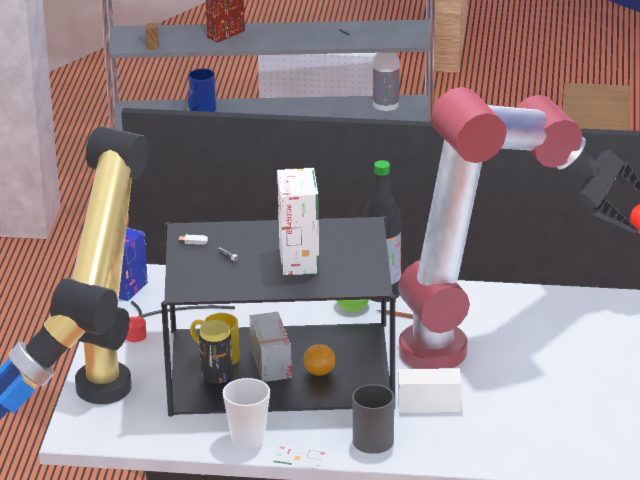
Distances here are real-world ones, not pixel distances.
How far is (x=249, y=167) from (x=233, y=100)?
115.3 cm

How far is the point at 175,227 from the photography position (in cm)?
438.6

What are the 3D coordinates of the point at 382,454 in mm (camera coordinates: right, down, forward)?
(115, 394, 4182)

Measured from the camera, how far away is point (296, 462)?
4.164m

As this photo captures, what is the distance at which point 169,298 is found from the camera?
4174 millimetres

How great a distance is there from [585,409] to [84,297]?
100.7 cm

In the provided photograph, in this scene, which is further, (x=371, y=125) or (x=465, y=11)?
(x=465, y=11)

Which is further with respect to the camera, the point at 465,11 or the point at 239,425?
the point at 465,11

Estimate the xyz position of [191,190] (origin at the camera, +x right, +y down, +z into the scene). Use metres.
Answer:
(-0.279, -0.107, 4.943)

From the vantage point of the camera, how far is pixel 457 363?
14.468 ft

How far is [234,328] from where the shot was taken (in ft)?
14.383

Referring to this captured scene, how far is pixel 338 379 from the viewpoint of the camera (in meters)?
4.375

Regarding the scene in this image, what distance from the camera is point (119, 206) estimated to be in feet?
13.424

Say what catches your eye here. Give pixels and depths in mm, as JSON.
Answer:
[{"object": "mug", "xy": [373, 418], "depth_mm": 4142}]

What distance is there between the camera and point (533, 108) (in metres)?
4.397

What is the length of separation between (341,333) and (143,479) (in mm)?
1060

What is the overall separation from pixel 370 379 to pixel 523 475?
0.402m

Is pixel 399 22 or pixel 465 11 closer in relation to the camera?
pixel 399 22
